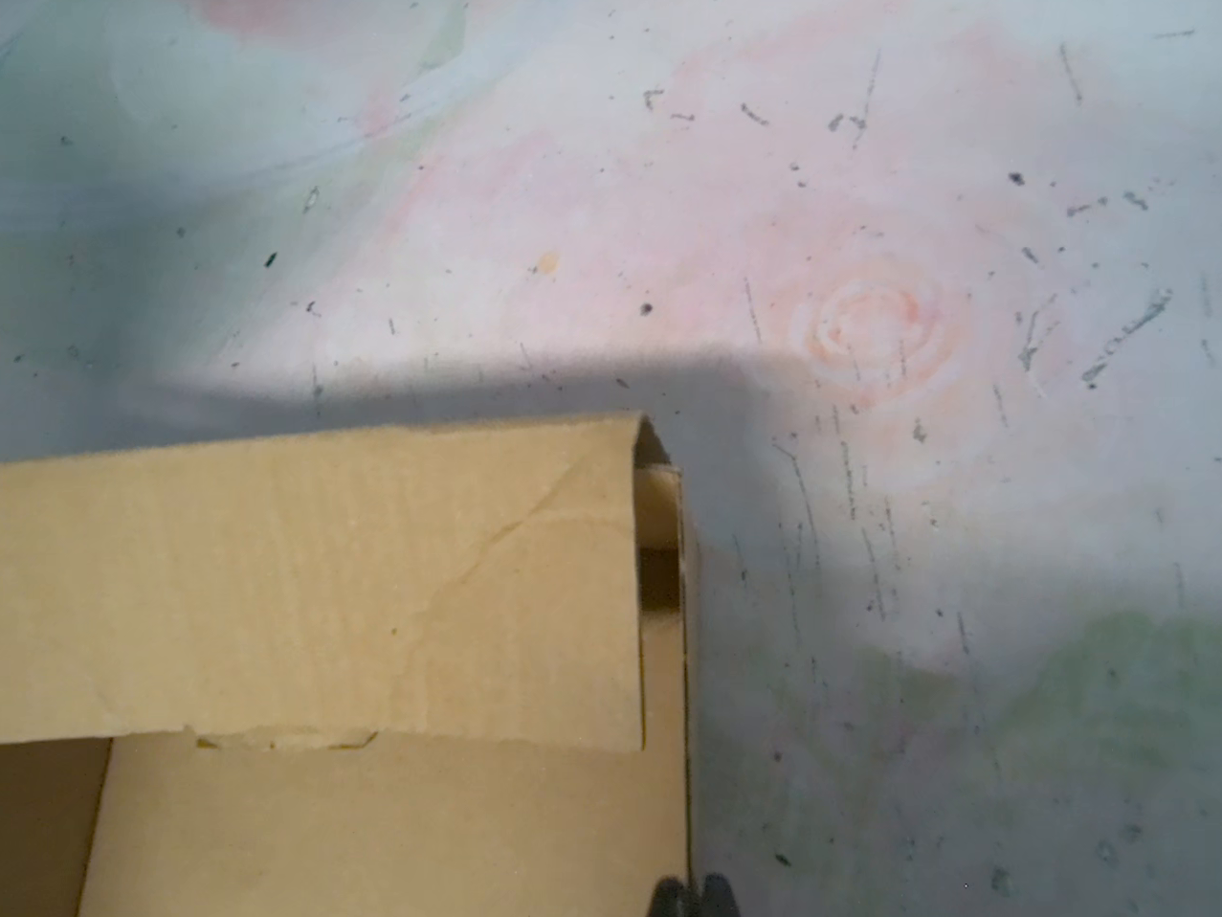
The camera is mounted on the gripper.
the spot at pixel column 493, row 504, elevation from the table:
5.5 centimeters
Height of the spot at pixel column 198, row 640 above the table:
4.5 centimeters
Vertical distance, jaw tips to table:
4.4 centimeters
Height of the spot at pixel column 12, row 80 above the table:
0.0 centimeters
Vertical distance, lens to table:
14.6 centimeters
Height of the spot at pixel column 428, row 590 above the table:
5.0 centimeters
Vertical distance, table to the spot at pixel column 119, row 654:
4.5 centimeters
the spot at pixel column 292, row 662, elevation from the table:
4.4 centimeters
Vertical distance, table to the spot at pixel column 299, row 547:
5.2 centimeters
